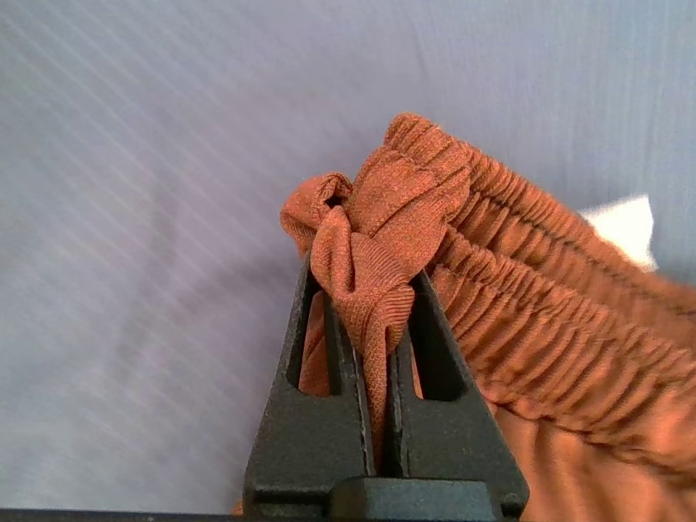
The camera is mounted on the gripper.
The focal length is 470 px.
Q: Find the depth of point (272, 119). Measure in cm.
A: From the lens, point (272, 119) is about 18.7 centimeters away.
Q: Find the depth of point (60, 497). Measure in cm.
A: From the lens, point (60, 497) is about 15.9 centimeters away.
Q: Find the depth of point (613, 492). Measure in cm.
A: From the lens, point (613, 492) is about 15.6 centimeters away.
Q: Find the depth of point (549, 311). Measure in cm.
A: From the lens, point (549, 311) is about 15.5 centimeters away.
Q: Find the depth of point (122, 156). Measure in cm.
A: From the lens, point (122, 156) is about 17.7 centimeters away.
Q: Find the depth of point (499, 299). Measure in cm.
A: From the lens, point (499, 299) is about 15.3 centimeters away.
